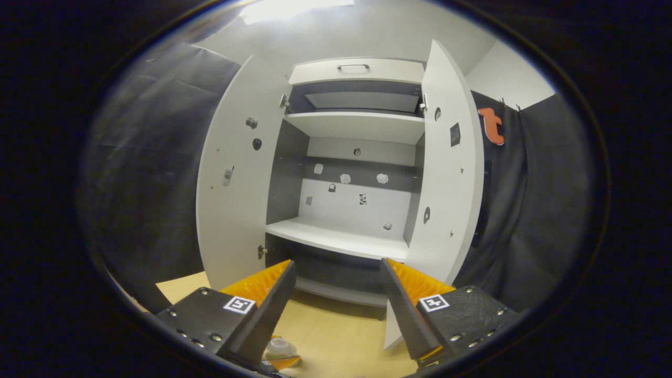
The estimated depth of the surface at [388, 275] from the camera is 11.9 centimeters.
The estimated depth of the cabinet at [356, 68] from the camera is 44.9 centimeters.
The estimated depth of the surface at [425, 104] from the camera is 38.0 centimeters.
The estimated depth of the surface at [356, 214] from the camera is 76.0 centimeters.
